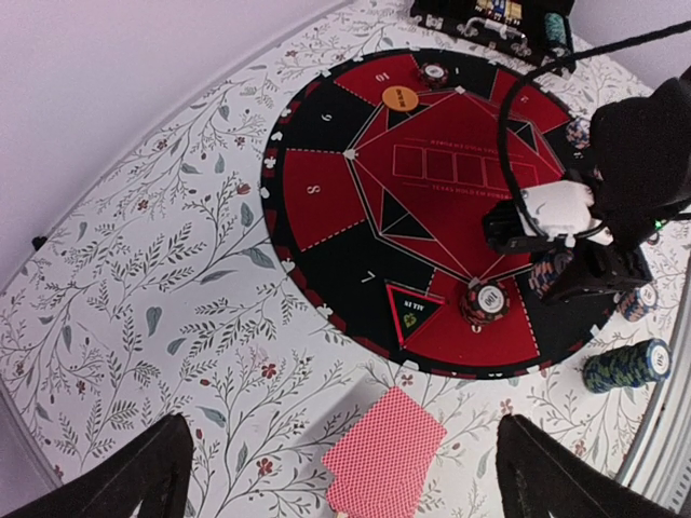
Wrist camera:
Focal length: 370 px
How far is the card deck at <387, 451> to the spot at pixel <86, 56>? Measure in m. 0.497 meters
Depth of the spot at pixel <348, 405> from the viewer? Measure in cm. 31.2 centimeters
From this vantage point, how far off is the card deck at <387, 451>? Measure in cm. 26.4 centimeters
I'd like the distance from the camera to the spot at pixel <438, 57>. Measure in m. 0.500 meters
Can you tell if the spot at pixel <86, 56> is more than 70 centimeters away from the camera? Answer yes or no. no
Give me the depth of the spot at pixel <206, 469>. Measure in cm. 28.4 centimeters
